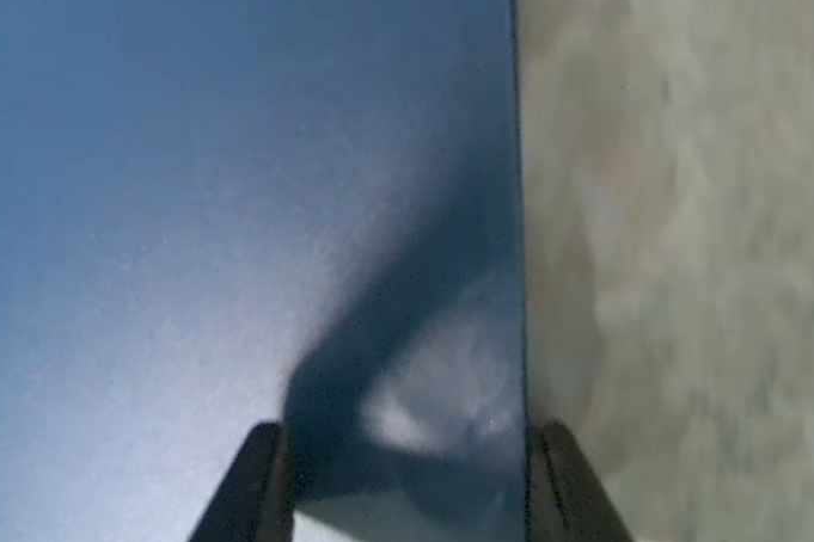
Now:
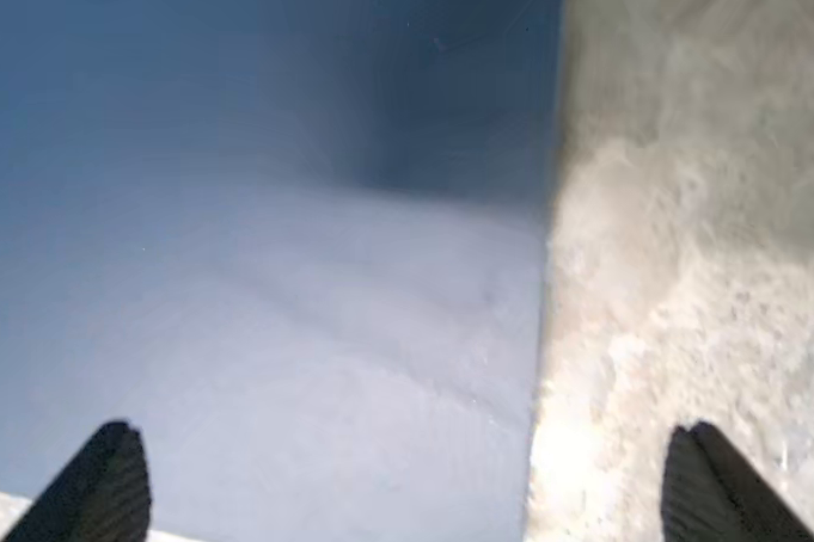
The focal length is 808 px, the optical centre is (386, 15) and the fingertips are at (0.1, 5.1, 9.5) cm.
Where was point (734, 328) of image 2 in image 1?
[758, 267]
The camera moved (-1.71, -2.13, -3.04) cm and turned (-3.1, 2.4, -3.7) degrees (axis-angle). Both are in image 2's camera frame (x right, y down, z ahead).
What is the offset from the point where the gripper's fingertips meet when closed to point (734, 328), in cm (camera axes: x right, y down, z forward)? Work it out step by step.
Match in image 1: (758, 267)
Lens distortion: small, but non-square pixels can throw off triangulation
Estimated depth ≈ 12.6 cm
Right of the camera ≈ 5.4 cm
Down from the camera ≈ 4.6 cm
Offset = (right, down, depth) - fingertips = (5.4, 4.6, 12.6) - (0.1, 5.1, 9.5) = (5.3, -0.5, 3.1) cm
If I closed now, would that point be between the fingertips? no
